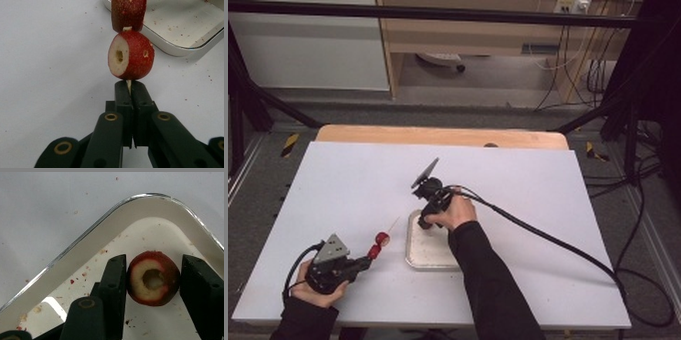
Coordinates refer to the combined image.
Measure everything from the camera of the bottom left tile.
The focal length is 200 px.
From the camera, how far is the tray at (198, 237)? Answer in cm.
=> 10 cm.
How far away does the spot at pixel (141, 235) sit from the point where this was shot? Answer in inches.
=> 5 in.
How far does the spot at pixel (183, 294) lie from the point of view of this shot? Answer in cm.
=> 10 cm.
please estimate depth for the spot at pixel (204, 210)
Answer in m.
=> 0.11 m.
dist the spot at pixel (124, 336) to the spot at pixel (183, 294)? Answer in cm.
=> 5 cm.
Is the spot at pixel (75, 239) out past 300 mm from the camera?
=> No.
